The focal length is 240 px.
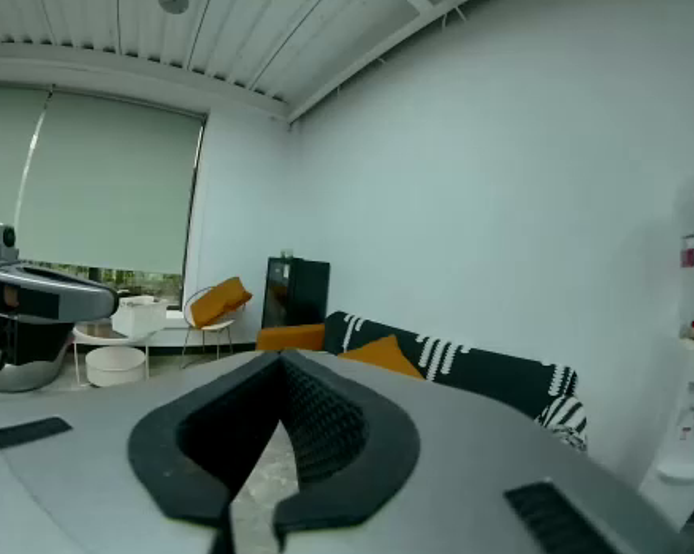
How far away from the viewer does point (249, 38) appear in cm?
123.1

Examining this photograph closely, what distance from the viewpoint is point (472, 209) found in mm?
1225

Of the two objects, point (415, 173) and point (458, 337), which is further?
point (415, 173)

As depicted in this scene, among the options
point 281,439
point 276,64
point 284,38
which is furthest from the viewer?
point 276,64

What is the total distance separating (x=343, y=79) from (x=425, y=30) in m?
0.810

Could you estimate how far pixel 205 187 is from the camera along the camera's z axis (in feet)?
6.089

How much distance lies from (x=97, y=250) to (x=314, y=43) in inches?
105.36

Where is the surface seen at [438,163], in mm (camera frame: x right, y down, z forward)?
(568, -644, 1337)

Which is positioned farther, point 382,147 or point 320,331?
point 320,331

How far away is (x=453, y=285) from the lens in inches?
51.79

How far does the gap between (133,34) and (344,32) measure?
1814 mm

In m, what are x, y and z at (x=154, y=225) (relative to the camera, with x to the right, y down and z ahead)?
(-1.765, -0.424, 1.725)

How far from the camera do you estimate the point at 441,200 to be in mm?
1347

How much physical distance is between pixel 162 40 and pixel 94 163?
1307 millimetres

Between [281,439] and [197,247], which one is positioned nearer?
[281,439]

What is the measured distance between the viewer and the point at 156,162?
5.341ft

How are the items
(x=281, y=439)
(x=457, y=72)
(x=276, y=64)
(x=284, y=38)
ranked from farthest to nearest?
1. (x=276, y=64)
2. (x=284, y=38)
3. (x=457, y=72)
4. (x=281, y=439)

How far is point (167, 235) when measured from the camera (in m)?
1.820

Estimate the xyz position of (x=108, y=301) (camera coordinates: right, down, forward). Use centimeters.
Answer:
(-19.3, 3.1, 14.0)

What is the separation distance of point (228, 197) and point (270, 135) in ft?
2.950

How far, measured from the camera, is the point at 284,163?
2402mm

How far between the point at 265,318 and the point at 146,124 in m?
2.240

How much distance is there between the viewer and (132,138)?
4.650ft
